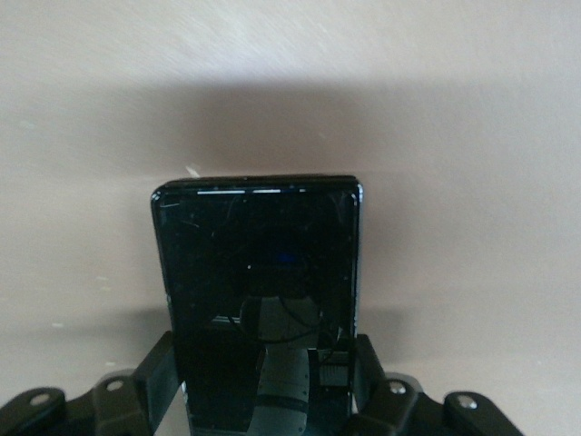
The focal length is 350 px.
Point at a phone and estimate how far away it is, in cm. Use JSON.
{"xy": [259, 252], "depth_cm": 11.8}
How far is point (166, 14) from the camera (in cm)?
10.9
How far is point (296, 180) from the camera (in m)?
0.11
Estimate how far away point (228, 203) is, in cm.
11.2
